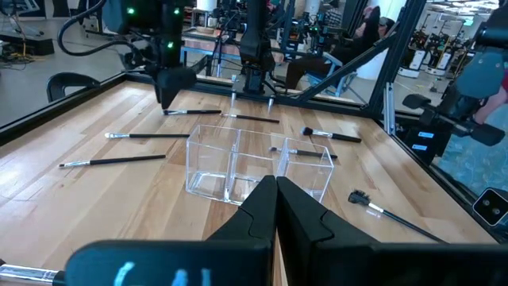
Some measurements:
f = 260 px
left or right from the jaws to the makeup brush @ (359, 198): Right
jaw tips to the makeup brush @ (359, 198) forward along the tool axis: 24.2 cm
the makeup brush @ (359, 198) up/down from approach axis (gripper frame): 15.1 cm down
